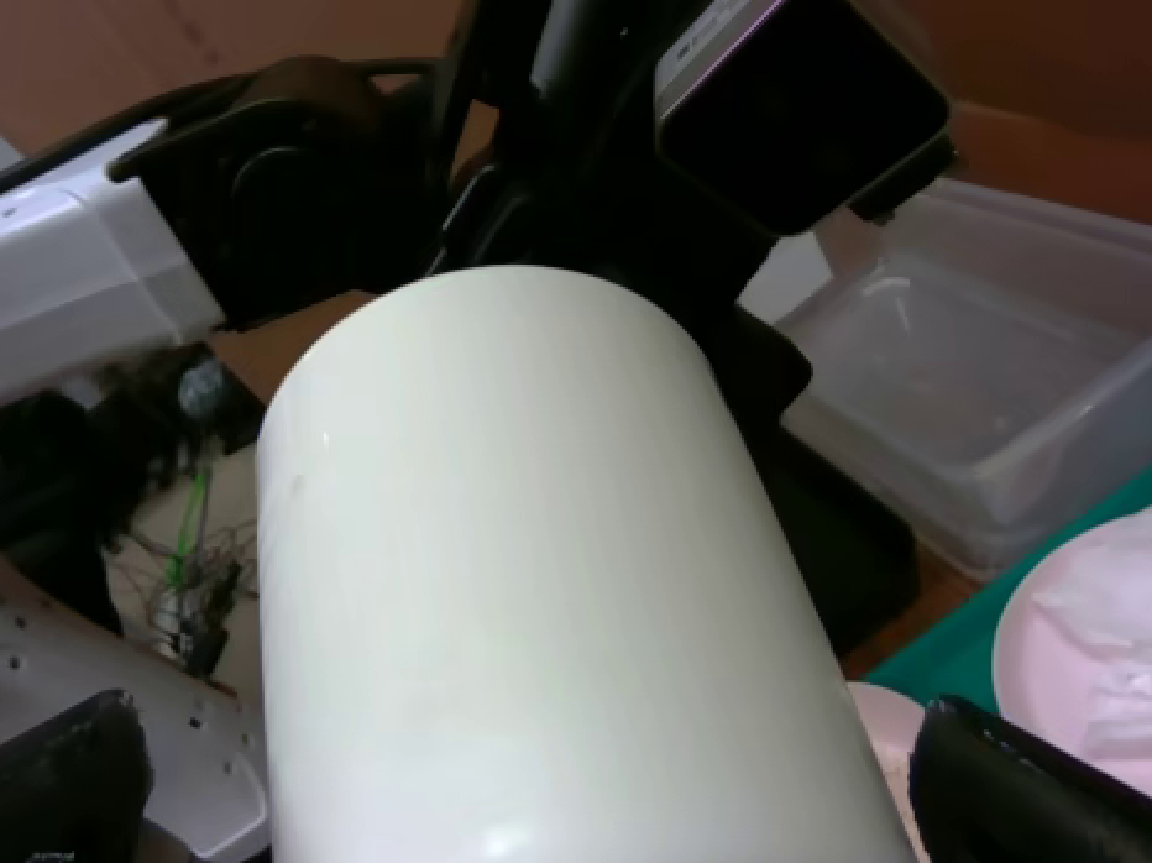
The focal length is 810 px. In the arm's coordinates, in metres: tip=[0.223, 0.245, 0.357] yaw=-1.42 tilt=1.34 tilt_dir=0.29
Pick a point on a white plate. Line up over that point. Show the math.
White plate: pixel (1046, 671)
Going straight down, the gripper lands at: (525, 736)
Offset right in the picture ≈ 0.098 m
Offset up in the picture ≈ 0.189 m
Picture right, in the arm's axes = (cos(yaw), sin(yaw)) = (cos(-1.42), sin(-1.42)) = (0.150, -0.989)
Picture up, in the arm's axes = (-sin(yaw), cos(yaw)) = (0.989, 0.150)
Move = offset right · picture right + offset up · picture up = 0.098 · (0.150, -0.989) + 0.189 · (0.989, 0.150) = (0.202, -0.069) m
New position = tip + move = (0.223, 0.245) + (0.202, -0.069) = (0.425, 0.176) m
Distance to move = √(0.202² + (-0.069)²) = 0.213 m
Lined up before moving (within 0.02 m)? 0.213 ≥ 0.02, so no
